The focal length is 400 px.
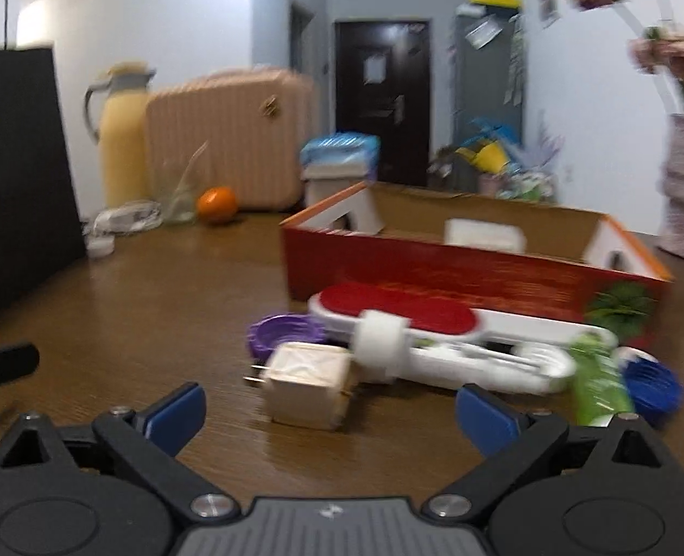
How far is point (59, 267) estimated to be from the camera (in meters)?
0.450

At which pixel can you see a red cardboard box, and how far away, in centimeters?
(473, 275), 29.4 centimeters

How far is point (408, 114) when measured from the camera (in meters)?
4.360

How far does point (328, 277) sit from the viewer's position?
1.112 feet

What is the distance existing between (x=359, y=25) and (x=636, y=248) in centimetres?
475.4

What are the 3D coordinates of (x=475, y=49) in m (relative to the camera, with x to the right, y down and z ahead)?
(0.990, -1.698, 2.537)

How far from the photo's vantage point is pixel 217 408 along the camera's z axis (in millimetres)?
225

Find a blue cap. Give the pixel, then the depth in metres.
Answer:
[655, 389], 0.195 metres

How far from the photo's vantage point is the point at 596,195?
4.424 feet

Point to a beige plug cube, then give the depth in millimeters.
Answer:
[308, 384], 201 millimeters

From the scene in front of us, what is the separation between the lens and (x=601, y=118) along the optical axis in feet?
4.141

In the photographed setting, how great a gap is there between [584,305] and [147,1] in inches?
140.09

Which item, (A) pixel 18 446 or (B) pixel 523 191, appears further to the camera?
(B) pixel 523 191

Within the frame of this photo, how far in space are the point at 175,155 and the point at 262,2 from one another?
2.652 m

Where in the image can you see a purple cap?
[283,335]

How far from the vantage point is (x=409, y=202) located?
1.680 feet

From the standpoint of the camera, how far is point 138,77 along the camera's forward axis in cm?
64.8

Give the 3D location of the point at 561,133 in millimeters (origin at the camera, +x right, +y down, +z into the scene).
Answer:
(1145, -763, 1790)

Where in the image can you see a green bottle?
[598, 384]

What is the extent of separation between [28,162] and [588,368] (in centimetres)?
60.9

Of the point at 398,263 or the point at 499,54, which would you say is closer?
the point at 398,263

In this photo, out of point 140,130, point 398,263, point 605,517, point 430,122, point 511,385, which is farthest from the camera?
point 430,122
